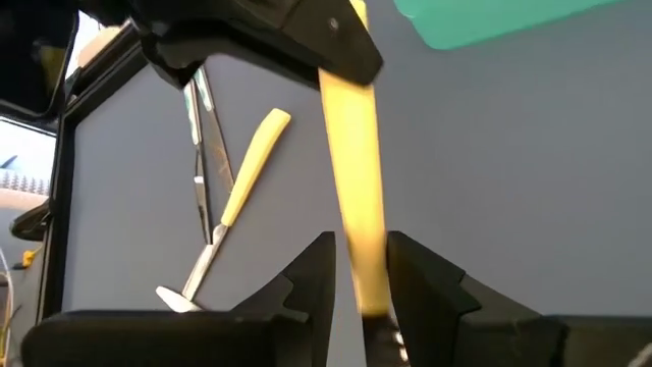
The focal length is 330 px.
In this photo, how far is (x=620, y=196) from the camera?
0.537ft

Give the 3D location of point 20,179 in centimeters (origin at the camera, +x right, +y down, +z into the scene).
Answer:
(-142.1, -3.1, 150.5)

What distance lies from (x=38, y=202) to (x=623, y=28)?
206.1 cm

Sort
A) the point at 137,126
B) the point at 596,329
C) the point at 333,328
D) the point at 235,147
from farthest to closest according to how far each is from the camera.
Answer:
the point at 137,126
the point at 235,147
the point at 333,328
the point at 596,329

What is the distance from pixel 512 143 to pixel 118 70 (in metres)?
0.492

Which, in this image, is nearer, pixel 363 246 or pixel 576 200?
pixel 363 246

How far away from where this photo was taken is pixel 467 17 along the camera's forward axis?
0.197m

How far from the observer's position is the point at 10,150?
1.926 m

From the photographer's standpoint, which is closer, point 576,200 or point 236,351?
point 236,351

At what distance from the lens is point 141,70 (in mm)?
444

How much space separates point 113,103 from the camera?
0.461 meters

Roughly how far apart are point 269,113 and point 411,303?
0.249 metres

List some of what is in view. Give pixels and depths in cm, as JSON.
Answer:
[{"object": "yellow handle", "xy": [350, 153], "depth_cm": 10.3}]

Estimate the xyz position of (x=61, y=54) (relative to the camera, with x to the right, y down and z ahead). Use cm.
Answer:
(-8.2, -4.0, 10.0)

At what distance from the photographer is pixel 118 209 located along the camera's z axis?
15.26 inches

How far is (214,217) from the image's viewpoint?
0.302m

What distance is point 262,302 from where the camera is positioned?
6.1 cm

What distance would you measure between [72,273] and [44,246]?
0.204 ft
